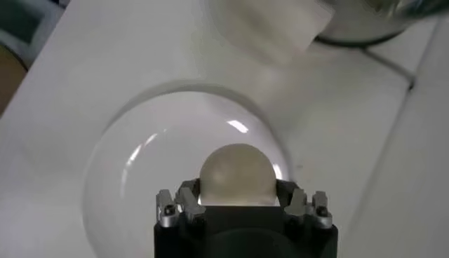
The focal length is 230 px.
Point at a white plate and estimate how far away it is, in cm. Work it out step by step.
Pixel: (155, 147)
Endpoints: (83, 216), (256, 117)
Span in pixels = √((256 − 83)² + (216 − 117)²) = 199 px
True span ≈ 29.9 cm
Depth = focal length × true span ÷ span in pixels = 230 × 29.9 ÷ 199 = 34.6 cm
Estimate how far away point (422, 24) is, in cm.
47.1
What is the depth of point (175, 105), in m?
0.357
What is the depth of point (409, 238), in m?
0.470
